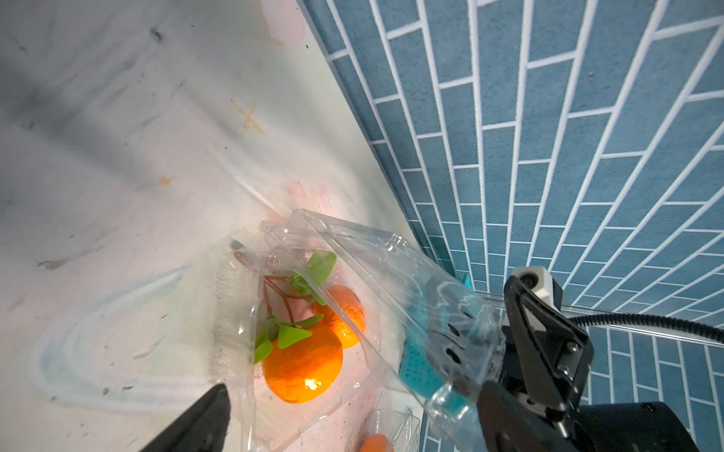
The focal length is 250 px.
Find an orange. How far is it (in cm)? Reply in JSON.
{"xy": [302, 368], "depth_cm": 17.7}
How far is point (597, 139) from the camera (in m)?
0.285
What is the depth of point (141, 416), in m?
0.145
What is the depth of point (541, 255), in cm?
52.4
